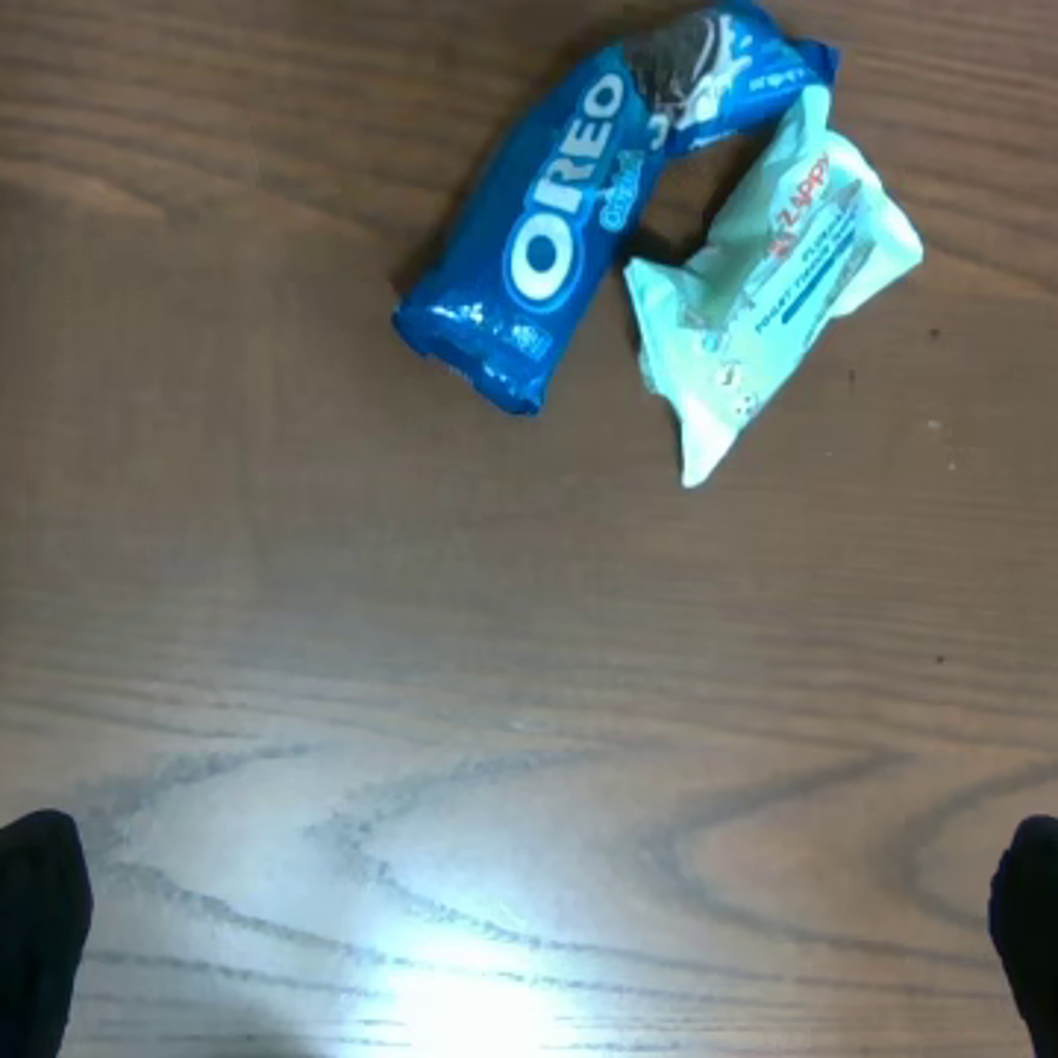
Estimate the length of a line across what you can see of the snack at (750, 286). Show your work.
Real size ≈ 10.4 cm
Edge pixels: (649, 388), (870, 168)
Apparent size = √((870 - 649)² + (388 - 168)²) = 312 px
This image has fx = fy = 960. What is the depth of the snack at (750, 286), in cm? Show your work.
Depth = focal length × real size / apparent size = 960 × 10.4 / 312 = 32.0 cm
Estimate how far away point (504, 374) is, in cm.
32.3
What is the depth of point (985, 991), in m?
0.371
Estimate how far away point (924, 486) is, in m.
0.369
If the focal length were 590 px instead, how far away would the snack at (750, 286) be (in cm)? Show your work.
Depth = focal length × real size / apparent size = 590 × 10.4 / 312 = 19.7 cm
